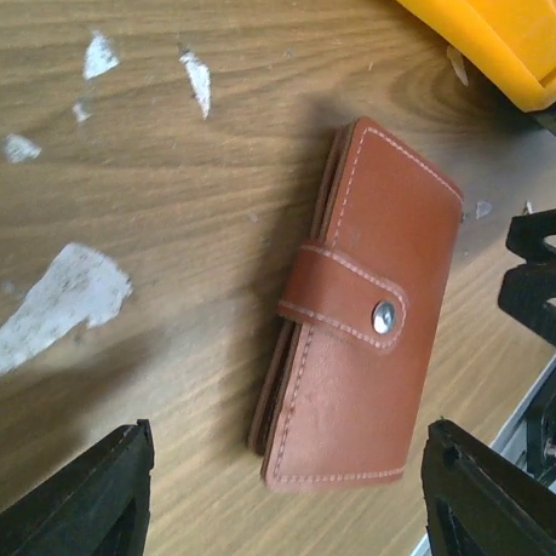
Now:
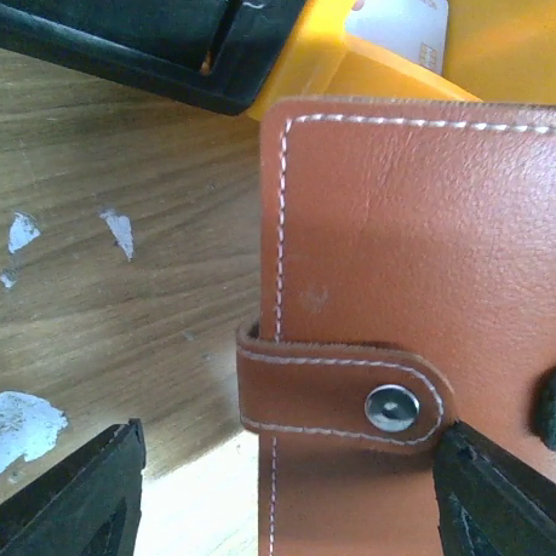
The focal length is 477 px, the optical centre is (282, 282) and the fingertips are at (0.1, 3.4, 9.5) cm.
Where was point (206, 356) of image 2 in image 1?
[266, 241]
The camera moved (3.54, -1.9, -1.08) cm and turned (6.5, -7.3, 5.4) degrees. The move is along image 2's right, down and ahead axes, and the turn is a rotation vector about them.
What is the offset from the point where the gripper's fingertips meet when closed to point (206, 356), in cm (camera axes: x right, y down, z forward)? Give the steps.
In image 1: (266, 241)
Lens distortion: small
With the camera's turn undone = (266, 241) rotated by (-6.5, 7.3, -5.4) degrees = (326, 294)
Disparity in x = 326 - 206 = 120 px
Pixels from centre = 326 - 282 = 44 px
Depth = (focal length * move right - pixels from centre * move ahead) / disparity = (477 * 3.54 - 44 * (-1.08)) / 120 = (1688.58 - (-47.52)) / 120 = 1736.1 / 120 = 14.5 cm
Right of the camera = (x - centre x) * depth / focal length = (206 - 282) * 14.5 / 477 = -2.3 cm
Down from the camera = (y - centre y) * depth / focal length = (356 - 282) * 14.5 / 477 = 2.2 cm
From the fingertips = (right, down, depth) - fingertips = (-2.3, 2.2, 14.5) - (0.1, 3.4, 9.5) = (-2.4, -1.2, 5.0) cm
If I closed now, would that point be between the fingertips? no
